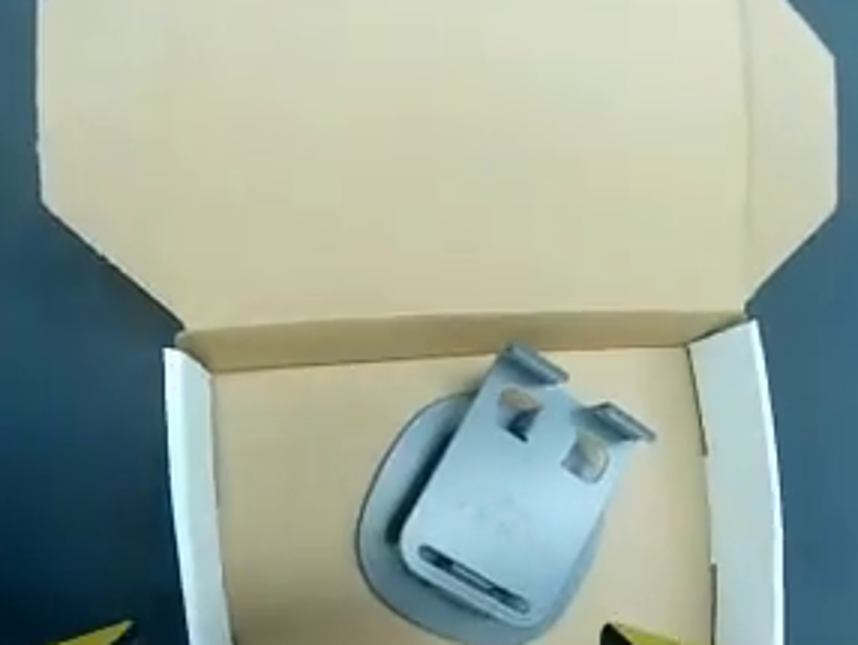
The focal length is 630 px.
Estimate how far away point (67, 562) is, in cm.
20.3
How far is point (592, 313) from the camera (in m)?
0.197
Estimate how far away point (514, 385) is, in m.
0.210
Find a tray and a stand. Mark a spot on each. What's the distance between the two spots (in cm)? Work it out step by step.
Tray: pixel (283, 577), depth ~ 21.1 cm
Stand: pixel (487, 523), depth ~ 20.5 cm
Offset in the image plane ~ 7.1 cm
Depth offset = 21.1 - 20.5 = 0.6 cm
Distance = sqrt(offset in the image plane**2 + depth offset**2) = sqrt(7.1**2 + 0.6**2) = 7.1 cm
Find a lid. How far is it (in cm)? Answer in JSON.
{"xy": [430, 67], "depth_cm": 16.2}
